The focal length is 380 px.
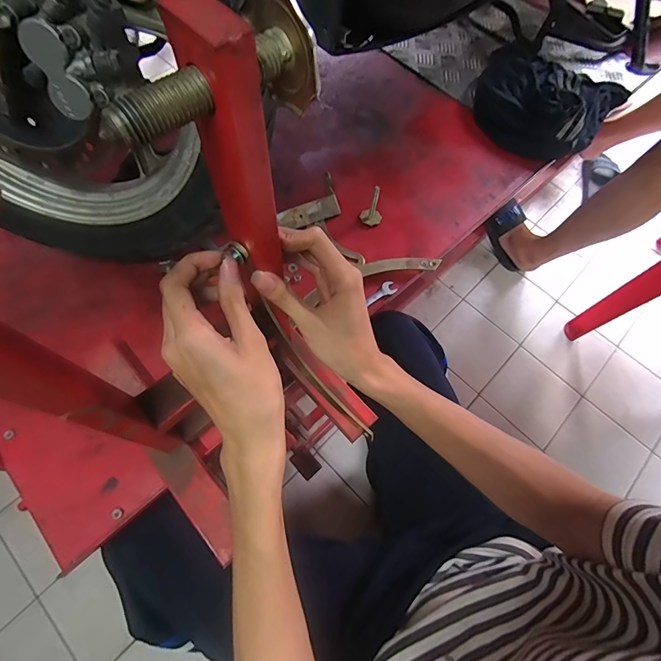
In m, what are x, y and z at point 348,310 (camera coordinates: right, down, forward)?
(0.014, -0.016, 0.293)

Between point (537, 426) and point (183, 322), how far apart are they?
3.290 feet

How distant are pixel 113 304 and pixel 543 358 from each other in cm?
105.3

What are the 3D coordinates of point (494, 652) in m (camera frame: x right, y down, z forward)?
(0.155, 0.303, 0.356)

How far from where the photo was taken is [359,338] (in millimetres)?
302

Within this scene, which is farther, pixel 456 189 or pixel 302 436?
pixel 302 436

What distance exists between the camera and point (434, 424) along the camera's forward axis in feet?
1.078

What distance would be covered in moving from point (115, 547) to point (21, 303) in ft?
1.094

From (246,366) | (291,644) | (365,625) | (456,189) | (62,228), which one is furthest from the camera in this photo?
(456,189)

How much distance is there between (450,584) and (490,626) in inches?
3.06

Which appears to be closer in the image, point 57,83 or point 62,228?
point 57,83

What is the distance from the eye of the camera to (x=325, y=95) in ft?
2.357

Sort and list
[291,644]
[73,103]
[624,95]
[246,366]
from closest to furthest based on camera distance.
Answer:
[246,366], [291,644], [73,103], [624,95]

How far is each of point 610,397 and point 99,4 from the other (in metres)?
1.265

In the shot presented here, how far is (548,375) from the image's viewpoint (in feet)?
3.414

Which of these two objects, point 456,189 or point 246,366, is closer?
point 246,366

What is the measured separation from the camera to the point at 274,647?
0.264 meters

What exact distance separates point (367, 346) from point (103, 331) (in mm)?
375

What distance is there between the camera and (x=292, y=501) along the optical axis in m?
0.885

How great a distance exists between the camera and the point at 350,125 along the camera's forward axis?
0.694m

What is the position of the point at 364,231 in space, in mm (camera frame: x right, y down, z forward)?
(53, -154, 587)

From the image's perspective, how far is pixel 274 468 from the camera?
0.259 m

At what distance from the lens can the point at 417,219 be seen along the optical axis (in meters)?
0.608
